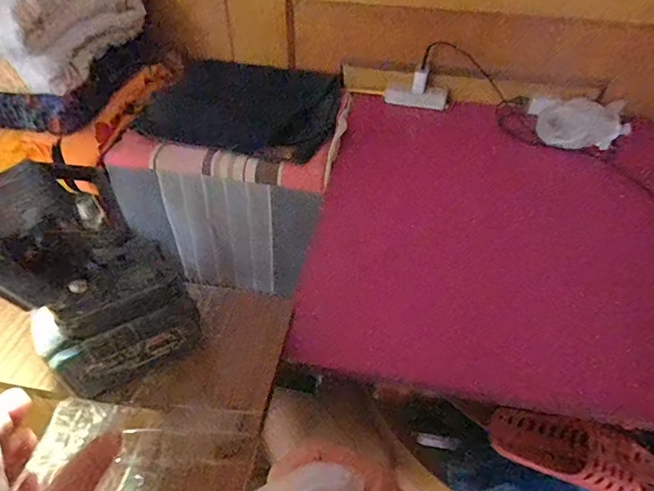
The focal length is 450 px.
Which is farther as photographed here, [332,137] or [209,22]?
[209,22]

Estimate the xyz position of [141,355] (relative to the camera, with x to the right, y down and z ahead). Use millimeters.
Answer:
(-160, 94, 390)

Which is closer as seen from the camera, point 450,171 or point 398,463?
point 450,171

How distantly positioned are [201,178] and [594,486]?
0.760 metres

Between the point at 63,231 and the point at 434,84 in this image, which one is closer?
the point at 63,231

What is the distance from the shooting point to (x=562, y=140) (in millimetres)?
800

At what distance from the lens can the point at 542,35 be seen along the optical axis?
100.7 cm

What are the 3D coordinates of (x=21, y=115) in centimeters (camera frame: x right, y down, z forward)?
(-48.6, -20.8, 72.2)

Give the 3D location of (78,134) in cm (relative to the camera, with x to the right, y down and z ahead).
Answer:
(-42.4, -18.9, 77.3)

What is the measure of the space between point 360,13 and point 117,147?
49.6 cm

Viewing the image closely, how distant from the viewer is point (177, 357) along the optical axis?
416mm

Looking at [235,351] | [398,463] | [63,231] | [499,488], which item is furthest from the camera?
[398,463]

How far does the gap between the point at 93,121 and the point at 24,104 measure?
99mm

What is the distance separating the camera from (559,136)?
2.621 ft

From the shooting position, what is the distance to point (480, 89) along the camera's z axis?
2.705 feet

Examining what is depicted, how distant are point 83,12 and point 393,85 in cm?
55.0

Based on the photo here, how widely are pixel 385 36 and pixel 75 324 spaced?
2.364 ft

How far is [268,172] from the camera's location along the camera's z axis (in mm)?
727

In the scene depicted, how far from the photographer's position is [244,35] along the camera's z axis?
2.936 ft

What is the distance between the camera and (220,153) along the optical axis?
74.9 centimetres

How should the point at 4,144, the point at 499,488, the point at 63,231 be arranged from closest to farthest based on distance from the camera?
the point at 63,231 → the point at 4,144 → the point at 499,488

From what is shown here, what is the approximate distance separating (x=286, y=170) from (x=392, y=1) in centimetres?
39.0

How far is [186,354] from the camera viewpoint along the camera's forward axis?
0.423 m
